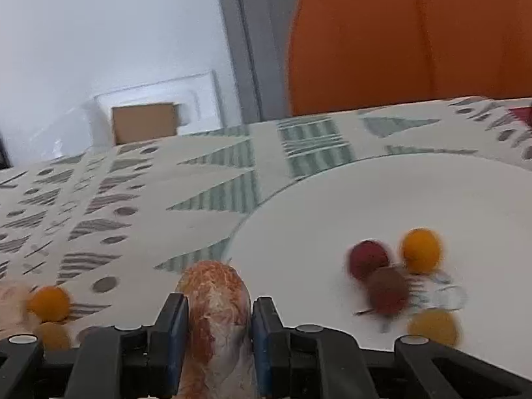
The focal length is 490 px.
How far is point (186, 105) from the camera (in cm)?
173.7
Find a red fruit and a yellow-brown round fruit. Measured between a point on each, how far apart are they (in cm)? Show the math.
Red fruit: at (366, 258), depth ≈ 24.6 cm
Yellow-brown round fruit: at (421, 246), depth ≈ 24.2 cm
Offset across the image ≈ 3.0 cm
Depth offset = 24.6 − 24.2 = 0.4 cm
Total distance = √(offset across the image² + depth offset²) = √(3.0² + 0.4²) = 3.0 cm
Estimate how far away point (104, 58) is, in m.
1.71
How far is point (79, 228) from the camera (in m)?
0.38
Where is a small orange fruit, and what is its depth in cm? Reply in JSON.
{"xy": [52, 304], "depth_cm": 27.9}
